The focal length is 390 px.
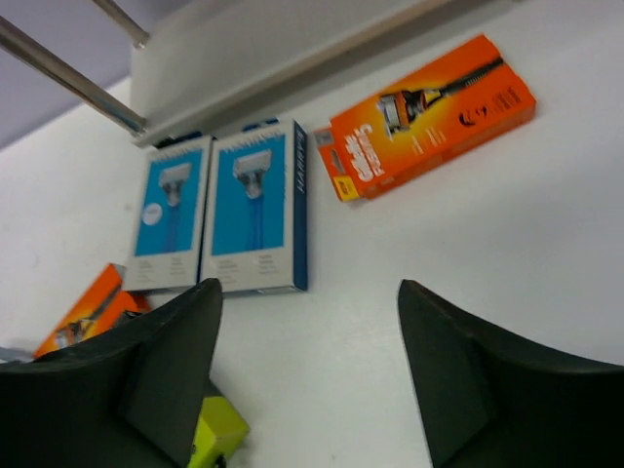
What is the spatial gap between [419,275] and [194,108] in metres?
0.32

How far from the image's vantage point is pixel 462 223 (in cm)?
35.2

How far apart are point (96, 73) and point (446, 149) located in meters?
0.59

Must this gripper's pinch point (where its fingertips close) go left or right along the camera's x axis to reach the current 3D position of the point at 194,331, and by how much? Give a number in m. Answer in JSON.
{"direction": "left", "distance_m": 0.032}

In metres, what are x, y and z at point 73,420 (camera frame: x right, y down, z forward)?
(-0.037, 0.030, 0.060)

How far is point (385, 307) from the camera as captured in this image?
35.8cm

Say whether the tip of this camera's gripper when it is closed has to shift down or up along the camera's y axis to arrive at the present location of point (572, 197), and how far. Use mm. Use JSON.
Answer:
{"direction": "up", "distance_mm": 49}

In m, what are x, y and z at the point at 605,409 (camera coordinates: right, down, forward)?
(0.036, 0.022, 0.047)

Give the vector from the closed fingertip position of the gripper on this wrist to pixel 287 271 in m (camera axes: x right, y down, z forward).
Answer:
(-0.019, 0.019, 0.224)

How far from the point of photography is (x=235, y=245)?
40.9 cm

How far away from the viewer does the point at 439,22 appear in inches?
16.85

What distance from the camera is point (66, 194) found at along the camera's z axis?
622 millimetres

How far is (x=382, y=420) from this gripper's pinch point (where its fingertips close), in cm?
23.9

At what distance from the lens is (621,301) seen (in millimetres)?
287

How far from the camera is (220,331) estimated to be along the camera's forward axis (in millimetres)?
422

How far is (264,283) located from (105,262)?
0.941 ft

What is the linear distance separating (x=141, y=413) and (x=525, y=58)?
1.443 feet

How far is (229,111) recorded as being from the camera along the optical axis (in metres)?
0.52

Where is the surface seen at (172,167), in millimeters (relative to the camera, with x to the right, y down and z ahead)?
(-175, -83, 487)

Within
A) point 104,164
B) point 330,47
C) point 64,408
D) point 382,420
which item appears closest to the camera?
point 64,408

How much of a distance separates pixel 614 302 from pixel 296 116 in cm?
36.5

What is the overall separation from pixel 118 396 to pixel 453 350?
0.07 m

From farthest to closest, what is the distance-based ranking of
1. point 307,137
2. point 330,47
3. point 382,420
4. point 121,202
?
point 121,202 > point 307,137 > point 330,47 > point 382,420

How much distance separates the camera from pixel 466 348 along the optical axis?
81 mm

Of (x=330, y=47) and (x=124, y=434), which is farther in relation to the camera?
(x=330, y=47)

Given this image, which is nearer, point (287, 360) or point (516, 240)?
point (516, 240)

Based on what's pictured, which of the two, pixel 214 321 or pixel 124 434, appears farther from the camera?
pixel 214 321
